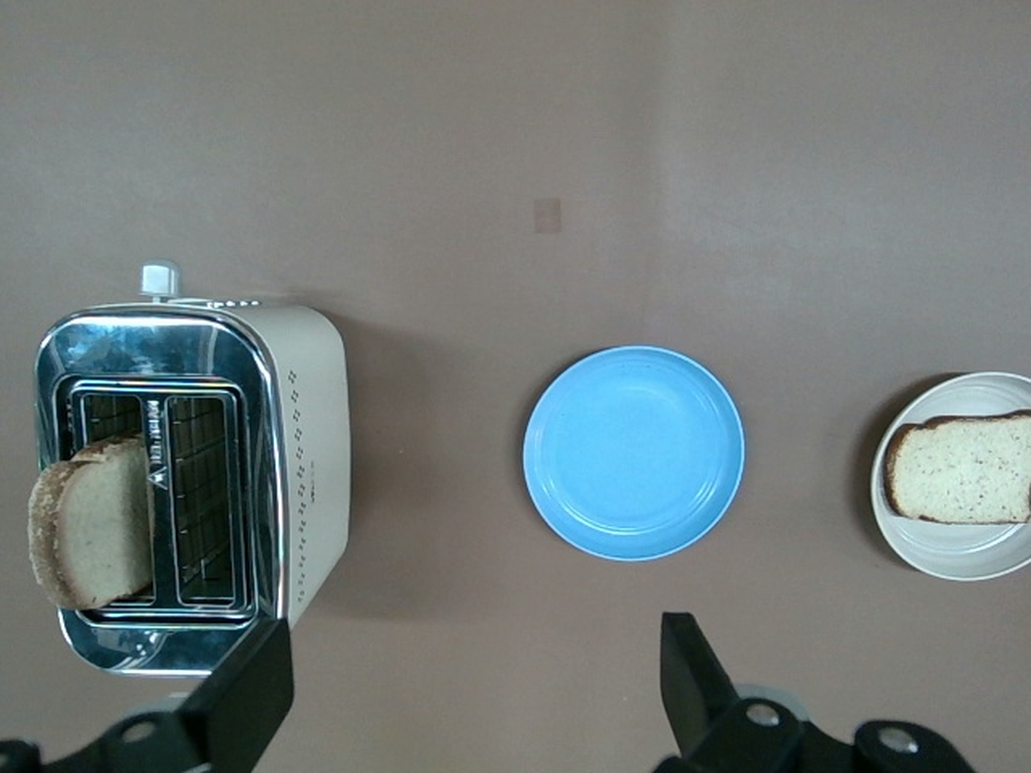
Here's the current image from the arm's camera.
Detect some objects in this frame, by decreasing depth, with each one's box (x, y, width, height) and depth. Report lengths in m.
- white plate: [872, 372, 159, 208], 0.586 m
- blue plate: [524, 346, 220, 214], 0.574 m
- bread slice: [884, 411, 147, 114], 0.566 m
- silver toaster: [35, 264, 316, 411], 0.386 m
- bread slice: [29, 436, 124, 173], 0.372 m

